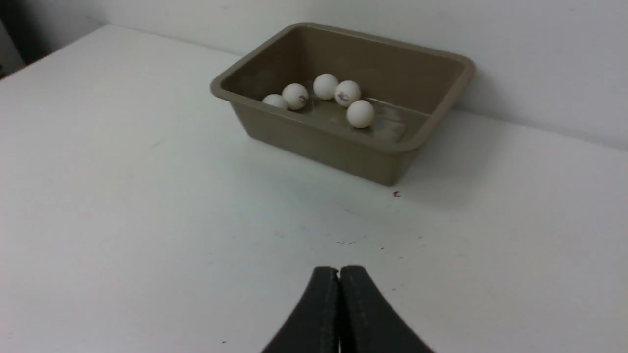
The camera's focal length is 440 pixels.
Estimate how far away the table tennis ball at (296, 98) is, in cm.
70.4
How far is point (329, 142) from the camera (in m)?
0.55
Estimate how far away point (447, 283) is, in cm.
46.8
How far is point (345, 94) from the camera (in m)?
0.68
